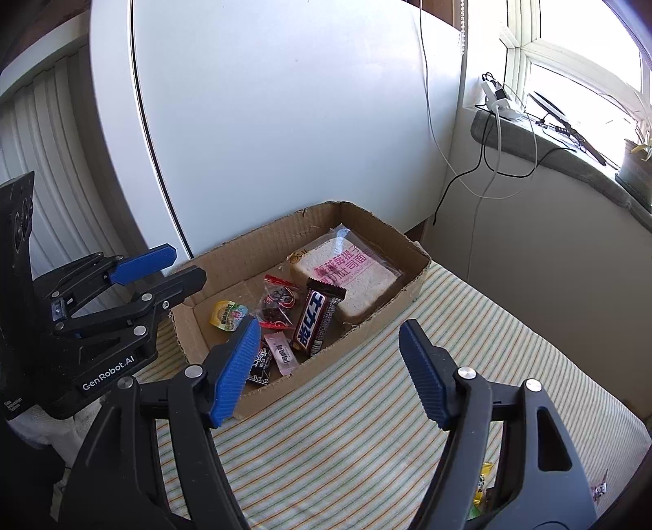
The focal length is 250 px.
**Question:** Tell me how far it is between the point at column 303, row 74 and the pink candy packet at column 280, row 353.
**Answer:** Just about 30.4 centimetres.

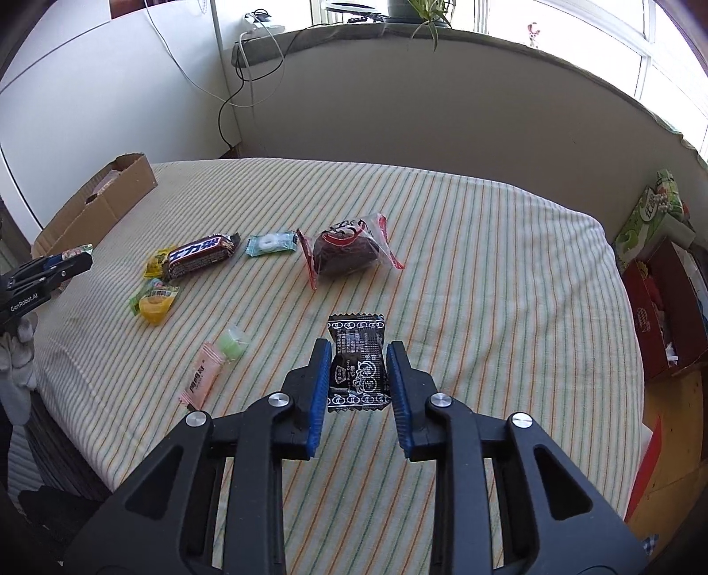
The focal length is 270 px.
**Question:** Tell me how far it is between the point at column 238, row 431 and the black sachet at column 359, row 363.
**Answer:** Just about 5.9 centimetres.

